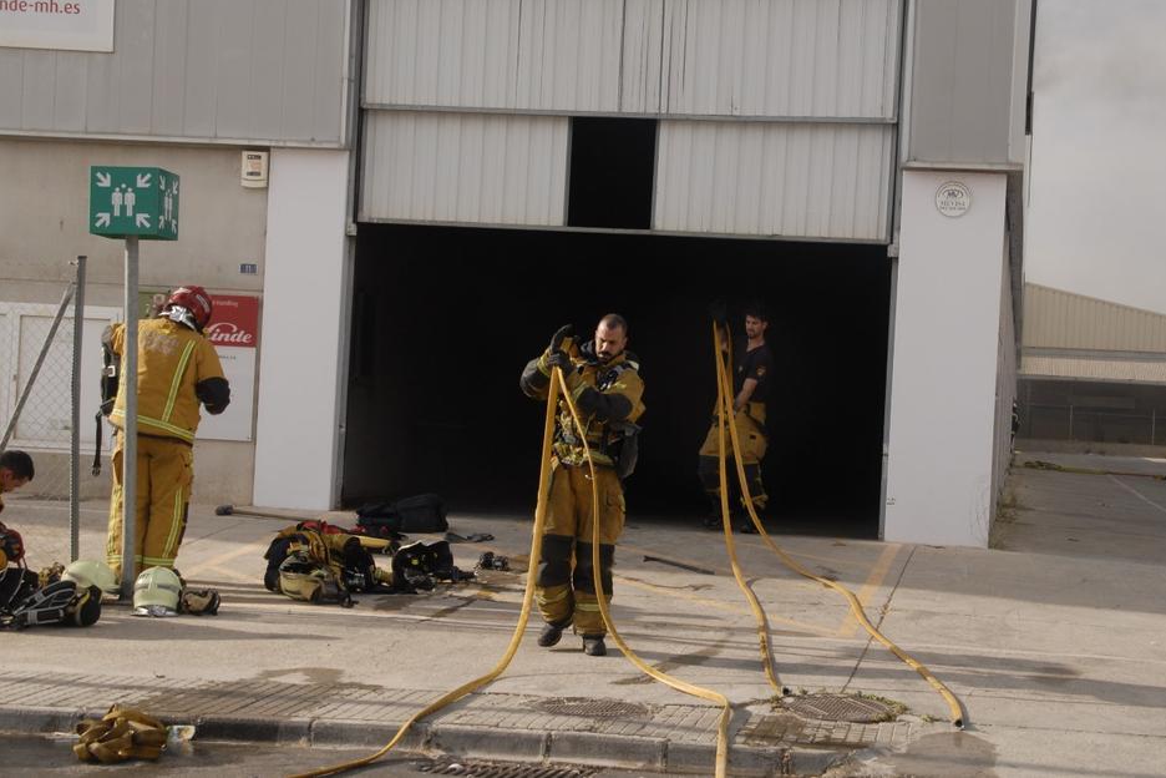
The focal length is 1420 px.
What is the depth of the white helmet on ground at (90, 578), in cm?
846.1
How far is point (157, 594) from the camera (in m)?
8.37
